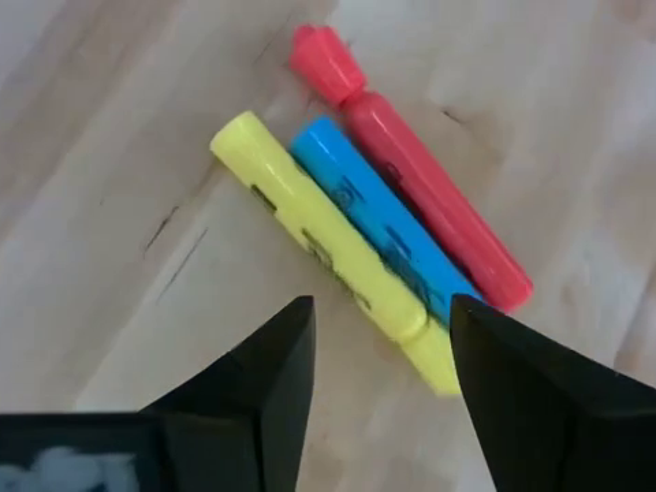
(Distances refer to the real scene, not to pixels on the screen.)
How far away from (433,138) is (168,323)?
4.67 inches

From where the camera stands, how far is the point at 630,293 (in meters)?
0.19

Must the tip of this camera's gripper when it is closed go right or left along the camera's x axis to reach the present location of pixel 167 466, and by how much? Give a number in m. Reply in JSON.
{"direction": "left", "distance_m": 0.029}

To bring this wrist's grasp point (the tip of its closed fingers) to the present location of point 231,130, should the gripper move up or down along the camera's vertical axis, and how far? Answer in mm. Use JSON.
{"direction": "up", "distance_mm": 54}

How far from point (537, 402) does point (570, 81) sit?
17.3cm

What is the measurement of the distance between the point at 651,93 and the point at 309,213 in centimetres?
17.7

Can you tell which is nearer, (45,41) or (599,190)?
(45,41)

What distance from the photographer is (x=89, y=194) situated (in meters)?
0.15

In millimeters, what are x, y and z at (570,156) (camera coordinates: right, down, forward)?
(105, -39, 187)

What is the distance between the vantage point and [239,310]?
0.15 metres

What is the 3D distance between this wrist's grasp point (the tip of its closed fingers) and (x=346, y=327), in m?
0.06

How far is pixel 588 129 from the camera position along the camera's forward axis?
19.0 centimetres

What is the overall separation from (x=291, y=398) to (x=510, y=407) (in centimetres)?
3.8

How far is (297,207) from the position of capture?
0.14 m

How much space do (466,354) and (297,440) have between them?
40 millimetres

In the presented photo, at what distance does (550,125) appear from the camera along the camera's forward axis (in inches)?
7.30

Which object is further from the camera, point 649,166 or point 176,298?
point 649,166

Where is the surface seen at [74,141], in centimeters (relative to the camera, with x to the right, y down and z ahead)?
(-8.2, -3.4, 14.7)

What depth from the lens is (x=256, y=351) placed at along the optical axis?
2.97 inches

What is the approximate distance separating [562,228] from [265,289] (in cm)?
12.6

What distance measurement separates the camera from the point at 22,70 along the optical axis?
145 mm

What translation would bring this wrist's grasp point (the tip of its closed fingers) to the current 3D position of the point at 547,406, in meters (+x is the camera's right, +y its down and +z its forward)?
(0.017, 0.006, -0.044)

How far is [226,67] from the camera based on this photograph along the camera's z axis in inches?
6.25

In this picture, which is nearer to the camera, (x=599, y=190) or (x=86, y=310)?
(x=86, y=310)

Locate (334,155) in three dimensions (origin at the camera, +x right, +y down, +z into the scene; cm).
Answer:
(0.2, -3.0, 14.6)
